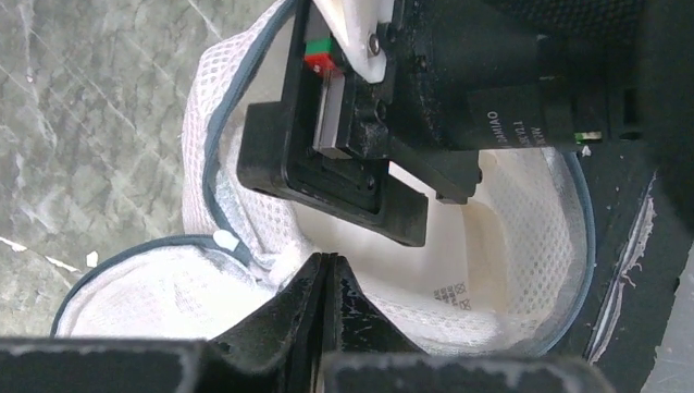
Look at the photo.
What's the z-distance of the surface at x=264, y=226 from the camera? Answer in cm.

17.8 cm

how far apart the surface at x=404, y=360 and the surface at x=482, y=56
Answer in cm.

10.0 cm

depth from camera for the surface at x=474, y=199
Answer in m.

0.215 m

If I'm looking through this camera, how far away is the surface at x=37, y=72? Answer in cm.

26.1 cm

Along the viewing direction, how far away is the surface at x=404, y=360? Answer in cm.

3.3 cm

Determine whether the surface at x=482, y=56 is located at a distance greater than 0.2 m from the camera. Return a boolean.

False

